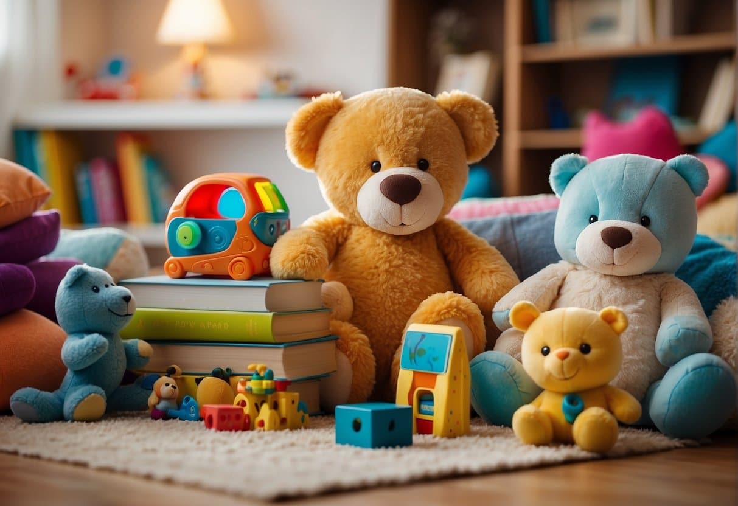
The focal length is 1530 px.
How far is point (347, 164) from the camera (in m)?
1.84
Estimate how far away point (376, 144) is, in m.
1.83
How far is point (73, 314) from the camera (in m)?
1.75
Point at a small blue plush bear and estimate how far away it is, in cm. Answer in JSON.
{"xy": [90, 353], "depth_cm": 172.6}
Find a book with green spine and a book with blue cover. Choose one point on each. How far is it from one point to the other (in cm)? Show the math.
Book with green spine: pixel (226, 325), depth ~ 176.0 cm
Book with blue cover: pixel (226, 294), depth ~ 176.5 cm
Offset across the image ~ 3.6 cm
Depth offset = 176.5 - 176.0 = 0.5 cm
Distance = sqrt(offset across the image**2 + depth offset**2) = sqrt(3.6**2 + 0.5**2) = 3.6 cm
